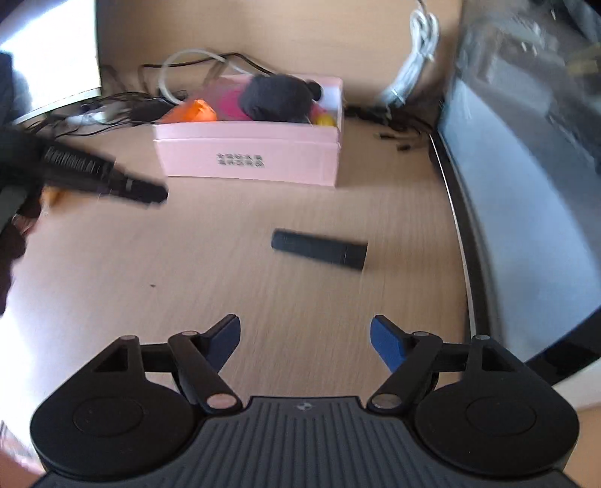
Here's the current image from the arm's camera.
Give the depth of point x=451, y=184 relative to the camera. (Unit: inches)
10.0 in
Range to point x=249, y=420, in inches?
2.0 in
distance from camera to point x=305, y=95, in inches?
11.1 in
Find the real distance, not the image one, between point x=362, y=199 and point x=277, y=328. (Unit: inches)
6.1 in
